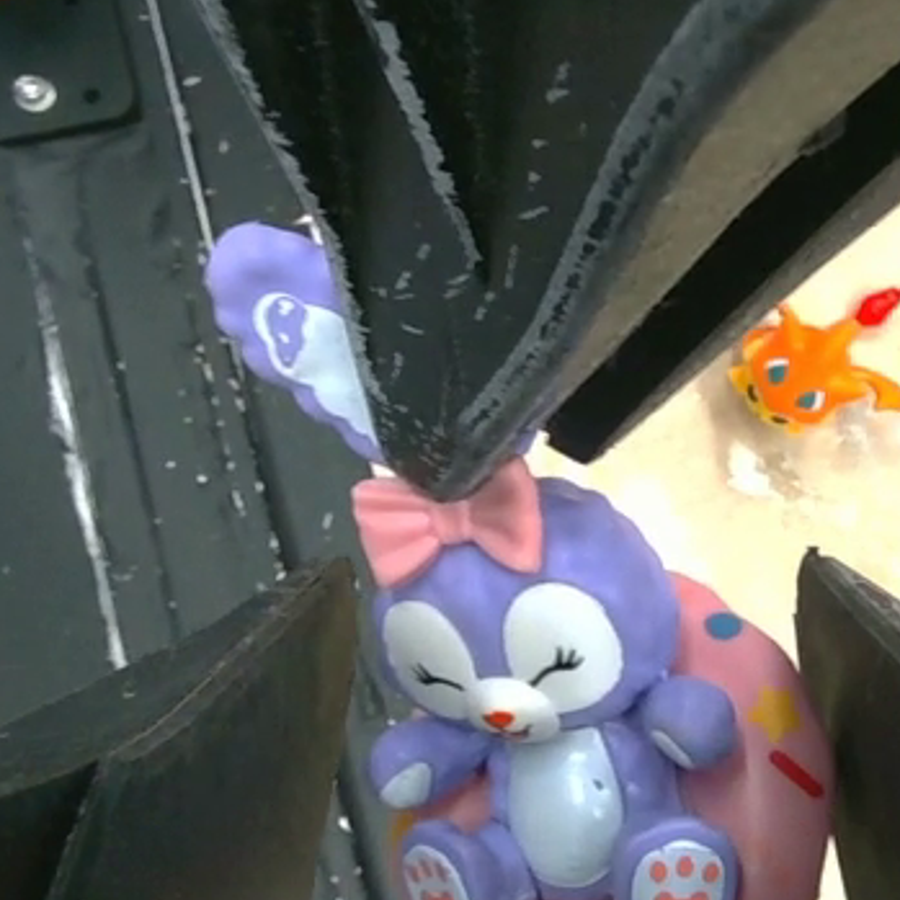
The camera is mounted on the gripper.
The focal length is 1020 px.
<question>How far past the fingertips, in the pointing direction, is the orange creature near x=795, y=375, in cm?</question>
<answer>16.2 centimeters</answer>
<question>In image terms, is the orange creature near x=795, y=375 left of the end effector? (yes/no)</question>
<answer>No</answer>
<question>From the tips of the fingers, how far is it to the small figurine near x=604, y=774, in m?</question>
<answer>0.041 meters</answer>
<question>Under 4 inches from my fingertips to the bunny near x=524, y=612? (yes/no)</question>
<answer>Yes</answer>
